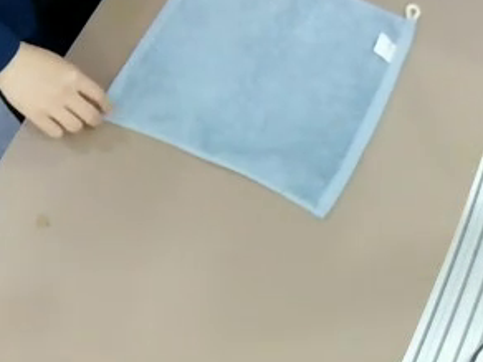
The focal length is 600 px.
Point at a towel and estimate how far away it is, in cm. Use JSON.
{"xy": [255, 75], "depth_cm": 81.3}
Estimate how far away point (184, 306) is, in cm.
74.3
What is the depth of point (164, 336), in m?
0.74
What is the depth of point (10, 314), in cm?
74.9
